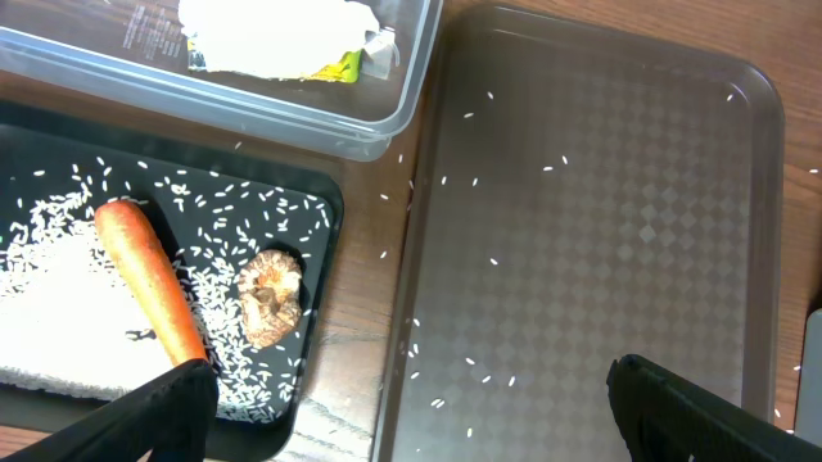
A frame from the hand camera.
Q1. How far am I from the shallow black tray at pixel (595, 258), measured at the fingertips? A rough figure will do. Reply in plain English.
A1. 27 cm, roughly.

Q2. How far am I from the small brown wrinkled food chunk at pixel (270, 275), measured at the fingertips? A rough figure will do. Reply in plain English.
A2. 21 cm, roughly.

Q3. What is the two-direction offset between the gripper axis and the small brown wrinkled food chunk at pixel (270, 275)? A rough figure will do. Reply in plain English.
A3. It's 10 cm to the left and 8 cm down in the gripper's frame.

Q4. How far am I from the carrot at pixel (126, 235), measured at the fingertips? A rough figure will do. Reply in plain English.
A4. 25 cm, roughly.

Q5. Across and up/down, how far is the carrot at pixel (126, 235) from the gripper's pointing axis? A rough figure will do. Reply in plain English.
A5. The in-plane displacement from the gripper axis to the carrot at pixel (126, 235) amounts to 18 cm to the left and 5 cm down.

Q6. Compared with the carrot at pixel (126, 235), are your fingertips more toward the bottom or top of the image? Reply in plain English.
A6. The fingertips are nearer the bottom of the image than the carrot at pixel (126, 235).

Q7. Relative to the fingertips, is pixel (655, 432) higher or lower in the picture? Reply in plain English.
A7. Pixel (655, 432) is lower in the picture.

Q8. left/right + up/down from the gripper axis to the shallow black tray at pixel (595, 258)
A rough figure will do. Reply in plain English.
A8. The sideways and vertical offset from the gripper's axis to the shallow black tray at pixel (595, 258) is 14 cm to the right and 9 cm down.

